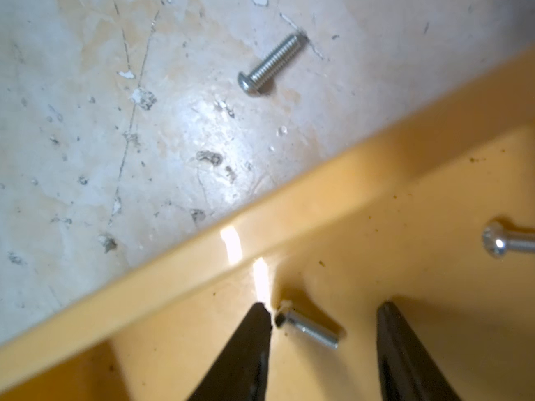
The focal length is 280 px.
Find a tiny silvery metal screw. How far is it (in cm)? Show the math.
Location: (274, 62)
Edge pixels: (241, 88), (307, 38)
Size in pixels = sqrt((307 - 241)**2 + (88 - 38)**2) = 83 px
Actual size ~ 2.6 cm
Depth = focal length * actual size / size in pixels = 280 * 2.6 / 83 = 8.8 cm
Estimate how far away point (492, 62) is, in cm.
8.2
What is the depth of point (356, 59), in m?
0.088
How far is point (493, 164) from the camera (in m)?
0.084
